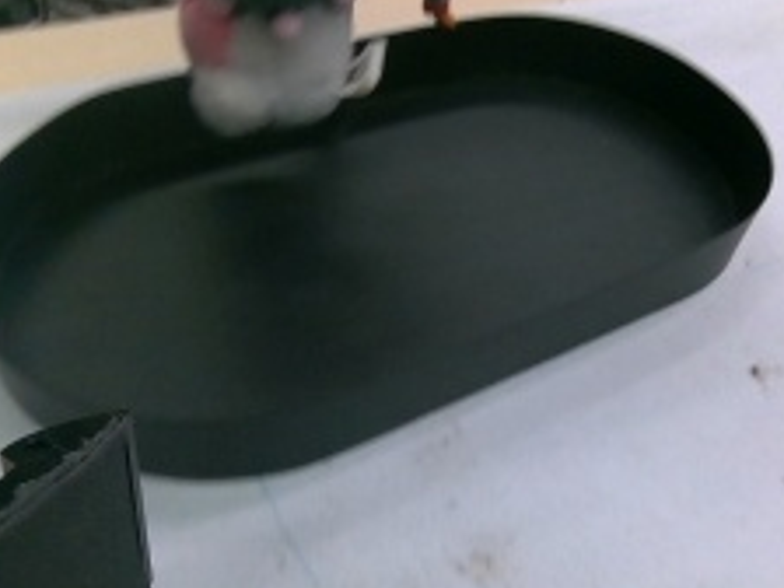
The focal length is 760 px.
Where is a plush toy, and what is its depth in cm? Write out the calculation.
Location: (267, 29)
Edge pixels: (190, 59), (351, 59)
Size in the image = 351 - 190 = 161 px
Real size: about 5.2 cm
Distance from the camera = focal length * real size / size in the image = 760 * 5.2 / 161 = 24.5 cm
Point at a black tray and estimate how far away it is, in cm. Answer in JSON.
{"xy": [267, 288], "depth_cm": 25.6}
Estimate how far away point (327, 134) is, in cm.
30.9
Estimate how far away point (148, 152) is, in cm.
27.8
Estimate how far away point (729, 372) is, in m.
0.266
